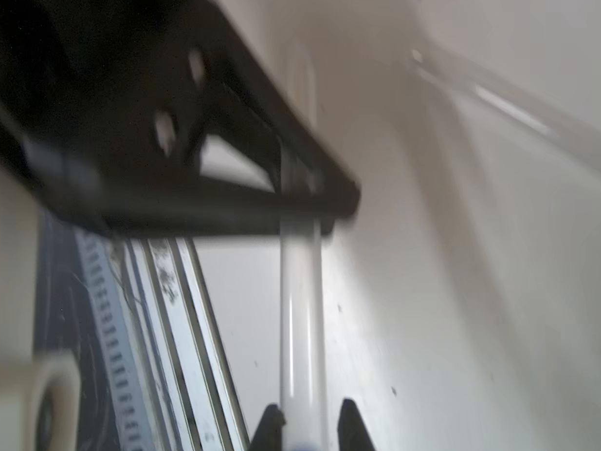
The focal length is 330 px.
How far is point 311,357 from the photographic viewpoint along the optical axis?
0.312 ft

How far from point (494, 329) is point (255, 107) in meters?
0.164

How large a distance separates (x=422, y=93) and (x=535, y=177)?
0.250ft

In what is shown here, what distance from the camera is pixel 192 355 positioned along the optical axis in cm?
25.7

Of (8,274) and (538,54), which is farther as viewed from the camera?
(538,54)

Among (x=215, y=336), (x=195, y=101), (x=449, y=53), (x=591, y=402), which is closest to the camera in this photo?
(x=195, y=101)

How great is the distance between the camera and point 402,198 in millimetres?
200

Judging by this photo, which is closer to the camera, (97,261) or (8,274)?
(8,274)

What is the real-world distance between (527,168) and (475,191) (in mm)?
27

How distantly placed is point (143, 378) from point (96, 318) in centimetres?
7.5

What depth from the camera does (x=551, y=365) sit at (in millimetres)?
166

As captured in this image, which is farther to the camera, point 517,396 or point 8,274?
point 517,396

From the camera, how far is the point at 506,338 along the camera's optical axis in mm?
174

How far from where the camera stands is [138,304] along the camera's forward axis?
0.283 m

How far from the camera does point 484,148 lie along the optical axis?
0.184 meters

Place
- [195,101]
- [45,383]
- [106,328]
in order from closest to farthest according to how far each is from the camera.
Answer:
1. [45,383]
2. [195,101]
3. [106,328]

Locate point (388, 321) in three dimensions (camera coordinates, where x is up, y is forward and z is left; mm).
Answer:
(-55, 199, -54)

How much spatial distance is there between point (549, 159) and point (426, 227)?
2.71 inches

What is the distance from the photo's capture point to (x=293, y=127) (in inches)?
4.51

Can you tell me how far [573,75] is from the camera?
17.0 centimetres

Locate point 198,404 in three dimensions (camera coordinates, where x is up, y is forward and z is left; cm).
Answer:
(-13.0, 25.2, 7.9)

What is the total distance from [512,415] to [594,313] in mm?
64

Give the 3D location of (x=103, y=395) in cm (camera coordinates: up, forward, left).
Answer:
(-14.4, 29.4, 17.9)
